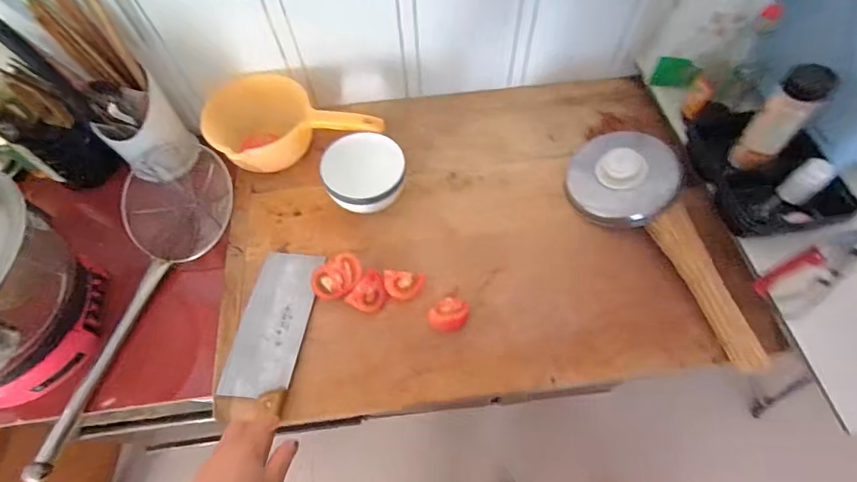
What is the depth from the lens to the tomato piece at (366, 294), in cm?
61.2
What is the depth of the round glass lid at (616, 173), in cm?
65.5
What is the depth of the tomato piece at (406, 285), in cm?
61.8
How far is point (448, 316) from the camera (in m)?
0.578
